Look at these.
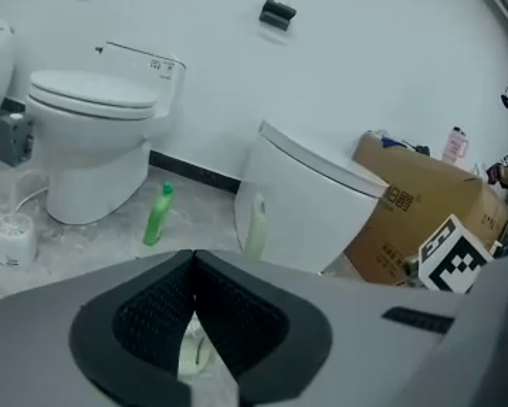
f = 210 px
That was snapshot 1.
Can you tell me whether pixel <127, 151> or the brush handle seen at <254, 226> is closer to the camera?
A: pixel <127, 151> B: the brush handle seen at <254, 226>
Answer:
B
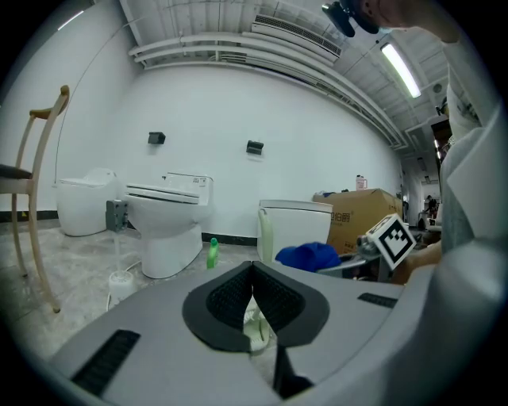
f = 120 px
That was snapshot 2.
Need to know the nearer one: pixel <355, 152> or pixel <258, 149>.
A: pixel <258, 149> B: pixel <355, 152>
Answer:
A
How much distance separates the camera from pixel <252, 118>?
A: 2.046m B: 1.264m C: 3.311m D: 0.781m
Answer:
B
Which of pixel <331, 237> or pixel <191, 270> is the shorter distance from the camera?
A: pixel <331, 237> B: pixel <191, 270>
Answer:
B
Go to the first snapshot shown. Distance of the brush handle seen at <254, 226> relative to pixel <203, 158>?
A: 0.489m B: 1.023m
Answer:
B
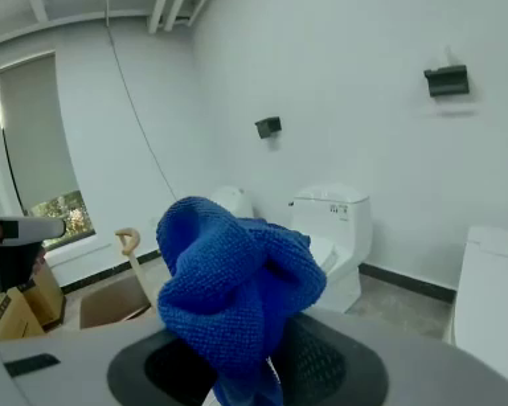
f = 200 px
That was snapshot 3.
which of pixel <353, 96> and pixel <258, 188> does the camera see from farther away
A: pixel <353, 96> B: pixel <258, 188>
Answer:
B
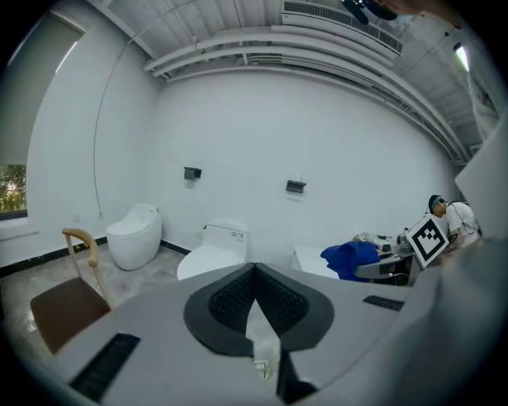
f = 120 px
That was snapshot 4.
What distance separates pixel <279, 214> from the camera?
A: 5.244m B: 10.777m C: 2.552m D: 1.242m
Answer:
D
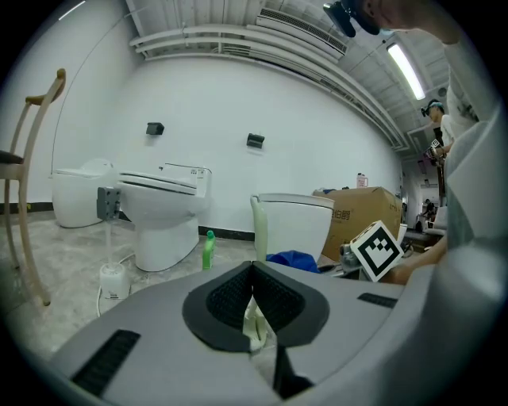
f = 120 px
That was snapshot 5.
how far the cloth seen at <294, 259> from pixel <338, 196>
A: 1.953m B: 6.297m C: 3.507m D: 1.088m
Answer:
D
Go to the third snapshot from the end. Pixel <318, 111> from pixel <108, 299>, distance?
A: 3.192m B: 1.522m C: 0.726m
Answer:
B
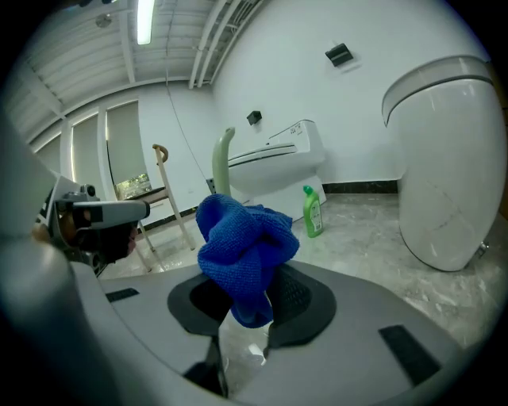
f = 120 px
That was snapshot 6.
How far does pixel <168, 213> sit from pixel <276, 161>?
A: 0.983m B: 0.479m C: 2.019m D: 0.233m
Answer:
C
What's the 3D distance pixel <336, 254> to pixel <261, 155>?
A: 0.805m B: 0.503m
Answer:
B
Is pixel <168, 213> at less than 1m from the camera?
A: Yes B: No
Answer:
B
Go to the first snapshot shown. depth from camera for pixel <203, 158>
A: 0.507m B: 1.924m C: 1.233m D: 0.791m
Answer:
C
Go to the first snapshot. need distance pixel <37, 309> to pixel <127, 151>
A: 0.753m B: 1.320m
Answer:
A
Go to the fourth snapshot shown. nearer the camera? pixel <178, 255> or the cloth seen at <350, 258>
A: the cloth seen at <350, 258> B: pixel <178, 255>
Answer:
A
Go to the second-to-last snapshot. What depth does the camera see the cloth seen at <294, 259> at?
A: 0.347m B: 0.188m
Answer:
B
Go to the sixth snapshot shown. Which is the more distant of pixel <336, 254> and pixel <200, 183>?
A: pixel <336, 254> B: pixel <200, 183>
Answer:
B
